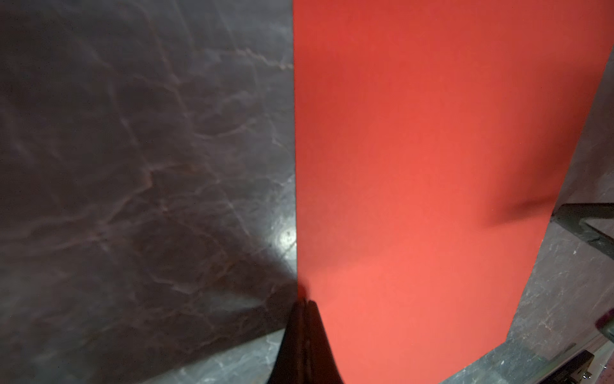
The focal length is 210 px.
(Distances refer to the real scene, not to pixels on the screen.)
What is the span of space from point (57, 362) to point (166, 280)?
37 millimetres

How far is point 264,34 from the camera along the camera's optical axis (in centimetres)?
6.2

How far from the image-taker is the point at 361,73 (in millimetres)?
74

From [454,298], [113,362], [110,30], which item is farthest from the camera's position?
[454,298]

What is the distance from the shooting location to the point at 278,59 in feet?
0.21

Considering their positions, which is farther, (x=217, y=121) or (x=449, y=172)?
(x=449, y=172)

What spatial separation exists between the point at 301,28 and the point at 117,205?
0.235 ft

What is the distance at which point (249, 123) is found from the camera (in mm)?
67

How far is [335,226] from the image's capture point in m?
0.09

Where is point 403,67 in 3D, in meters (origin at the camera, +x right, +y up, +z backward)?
(0.035, 0.041, -0.077)

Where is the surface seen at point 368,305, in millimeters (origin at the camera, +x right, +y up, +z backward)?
(33, -56, -111)

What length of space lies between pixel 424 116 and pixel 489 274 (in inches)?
5.19

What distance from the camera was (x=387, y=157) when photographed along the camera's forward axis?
0.286 ft

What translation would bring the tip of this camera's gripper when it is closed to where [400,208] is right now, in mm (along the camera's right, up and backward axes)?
(44, 43, -3)

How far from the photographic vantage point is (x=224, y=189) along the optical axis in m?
0.07

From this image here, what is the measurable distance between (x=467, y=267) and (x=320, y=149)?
0.411 ft

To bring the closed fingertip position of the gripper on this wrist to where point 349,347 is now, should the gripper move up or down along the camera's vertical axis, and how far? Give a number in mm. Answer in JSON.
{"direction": "down", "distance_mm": 28}

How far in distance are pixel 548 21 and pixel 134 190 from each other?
0.574ft

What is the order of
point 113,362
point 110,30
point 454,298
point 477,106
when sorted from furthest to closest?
point 454,298
point 477,106
point 113,362
point 110,30

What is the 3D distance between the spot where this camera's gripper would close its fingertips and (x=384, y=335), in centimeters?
6.0

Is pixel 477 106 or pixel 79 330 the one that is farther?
pixel 477 106

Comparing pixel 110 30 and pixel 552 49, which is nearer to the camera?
pixel 110 30

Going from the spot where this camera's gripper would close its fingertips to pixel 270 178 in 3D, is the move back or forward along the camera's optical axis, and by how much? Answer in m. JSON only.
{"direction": "back", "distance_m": 0.021}

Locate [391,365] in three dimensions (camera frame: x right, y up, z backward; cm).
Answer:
(5.5, -10.4, -13.6)

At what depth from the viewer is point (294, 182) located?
0.08 metres

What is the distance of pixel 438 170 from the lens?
0.321 feet

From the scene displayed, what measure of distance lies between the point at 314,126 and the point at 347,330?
0.10 m
